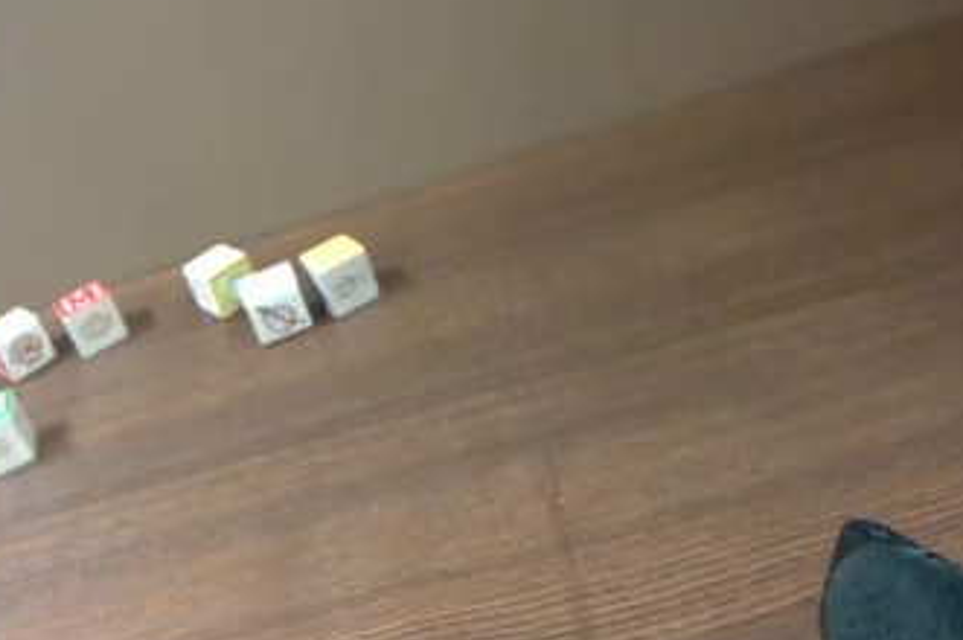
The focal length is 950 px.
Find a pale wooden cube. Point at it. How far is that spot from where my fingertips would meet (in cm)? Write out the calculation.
Where the fingertips would meet: at (367, 564), depth ~ 9.5 cm
Pale wooden cube: at (272, 289), depth ~ 51.0 cm
Ahead = object depth - fingertip depth = 51.0 - 9.5 = 41.5 cm
Right of the fingertips ~ -5.2 cm
Down from the fingertips ~ 0.4 cm
Distance = sqrt(ahead**2 + right**2 + down**2) = sqrt(41.5**2 + (-5.2)**2 + 0.4**2) = 41.8 cm
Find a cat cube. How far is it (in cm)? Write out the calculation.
Location: (336, 263)
Edge pixels: (324, 241), (359, 305)
Apparent span = sqrt((359 - 324)**2 + (305 - 241)**2) = 73 px
Actual span ~ 4.0 cm
Depth = focal length * actual span / apparent span = 950 * 4.0 / 73 = 52.1 cm
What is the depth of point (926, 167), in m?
0.485
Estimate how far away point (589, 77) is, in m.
0.630
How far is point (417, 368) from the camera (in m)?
0.457
